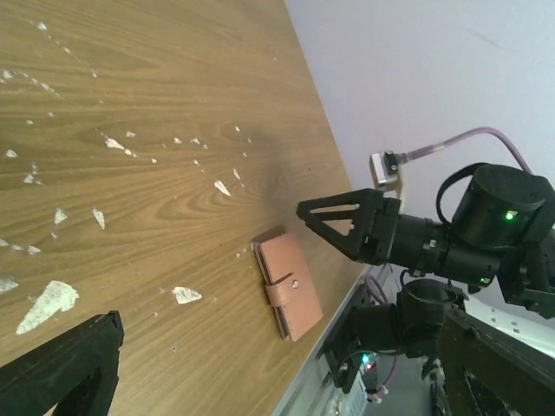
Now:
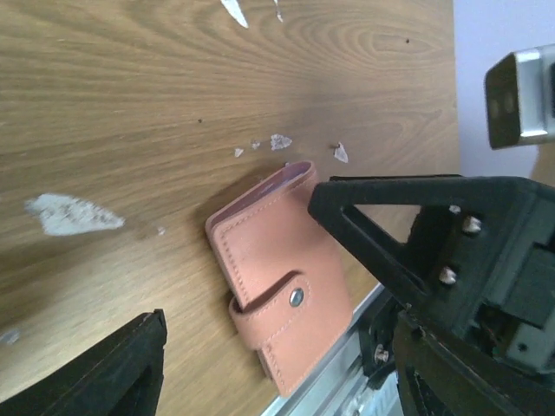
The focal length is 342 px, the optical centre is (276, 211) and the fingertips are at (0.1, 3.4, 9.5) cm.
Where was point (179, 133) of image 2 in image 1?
[213, 252]
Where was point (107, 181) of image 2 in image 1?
[194, 278]
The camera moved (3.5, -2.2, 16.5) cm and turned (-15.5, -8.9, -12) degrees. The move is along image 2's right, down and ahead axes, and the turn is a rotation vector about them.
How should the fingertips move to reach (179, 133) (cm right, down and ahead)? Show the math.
Same point in image 1: (213, 252)
Lens distortion: small
Without the rotation = (213, 252) rotated by (15.5, 8.9, 12) degrees = (269, 151)
Shift in x = 269 − 179 = 90 px
Pixels from centre = 269 − 276 = -7 px
Depth = (focal length × move right − pixels from centre × move ahead) ÷ shift = (342 × 3.5 − (-7) × 16.5) ÷ 90 = (1197 − (-115.5)) ÷ 90 = 1312.5 ÷ 90 = 14.6 cm
Right of the camera = (x − centre x) × depth ÷ focal length = (179 − 276) × 14.6 ÷ 342 = -4.1 cm
Down from the camera = (y − centre y) × depth ÷ focal length = (133 − 211) × 14.6 ÷ 342 = -3.3 cm
From the fingertips = (right, down, depth) − fingertips = (-4.1, -3.3, 14.6) − (0.1, 3.4, 9.5) = (-4.2, -6.7, 5.1) cm
Is that point where the fingertips would close? no
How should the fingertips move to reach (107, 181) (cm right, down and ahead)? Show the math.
Same point in image 1: (194, 278)
Lens distortion: small
Without the rotation = (194, 278) rotated by (15.5, 8.9, 12) degrees = (247, 172)
Shift in x = 247 − 107 = 140 px
Pixels from centre = 247 − 276 = -29 px
Depth = (focal length × move right − pixels from centre × move ahead) ÷ shift = (342 × 3.5 − (-29) × 16.5) ÷ 140 = (1197 − (-478.5)) ÷ 140 = 1675.5 ÷ 140 = 12.0 cm
Right of the camera = (x − centre x) × depth ÷ focal length = (107 − 276) × 12.0 ÷ 342 = -5.9 cm
Down from the camera = (y − centre y) × depth ÷ focal length = (181 − 211) × 12.0 ÷ 342 = -1.1 cm
From the fingertips = (right, down, depth) − fingertips = (-5.9, -1.1, 12.0) − (0.1, 3.4, 9.5) = (-6.0, -4.5, 2.5) cm
Is that point where the fingertips would close? no
